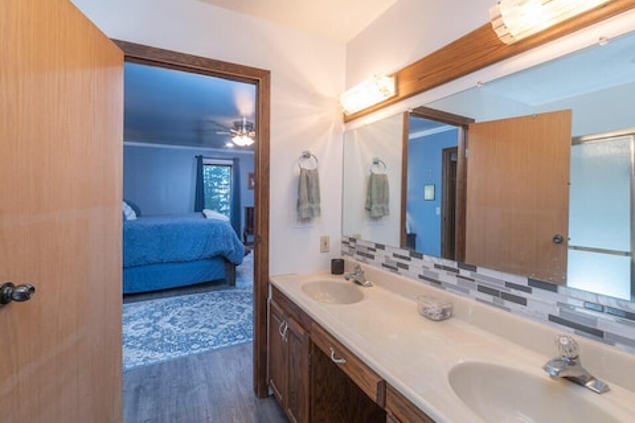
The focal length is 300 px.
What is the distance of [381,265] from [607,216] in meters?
1.06

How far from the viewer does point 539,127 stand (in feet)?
3.28

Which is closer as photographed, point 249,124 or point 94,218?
point 94,218

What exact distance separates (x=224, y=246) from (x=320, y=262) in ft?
8.07

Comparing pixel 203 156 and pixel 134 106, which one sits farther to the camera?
pixel 203 156

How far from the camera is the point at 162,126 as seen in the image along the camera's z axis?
187 inches

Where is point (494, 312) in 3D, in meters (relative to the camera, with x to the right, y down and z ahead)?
(0.66, 0.37, 1.09)

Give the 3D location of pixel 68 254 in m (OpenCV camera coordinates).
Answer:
(-0.93, 0.15, 1.17)

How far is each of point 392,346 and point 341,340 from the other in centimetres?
18

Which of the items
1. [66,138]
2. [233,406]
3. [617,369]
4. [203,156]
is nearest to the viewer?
[617,369]

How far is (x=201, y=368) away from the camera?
2331mm

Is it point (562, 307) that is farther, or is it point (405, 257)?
point (405, 257)

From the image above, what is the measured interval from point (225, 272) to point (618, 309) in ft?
13.6

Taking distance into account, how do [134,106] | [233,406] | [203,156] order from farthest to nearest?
[203,156]
[134,106]
[233,406]

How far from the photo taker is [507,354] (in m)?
0.97

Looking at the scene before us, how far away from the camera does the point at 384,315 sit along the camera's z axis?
51.3 inches

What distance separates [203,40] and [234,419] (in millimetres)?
2209

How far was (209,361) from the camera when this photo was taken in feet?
7.93

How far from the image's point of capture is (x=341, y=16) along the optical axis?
1746mm

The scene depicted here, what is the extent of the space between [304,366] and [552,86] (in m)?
1.52

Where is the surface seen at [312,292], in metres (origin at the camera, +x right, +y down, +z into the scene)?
(-0.02, 0.48, 1.83)

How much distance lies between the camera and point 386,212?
1.76 meters

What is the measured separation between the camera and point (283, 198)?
1.95 metres
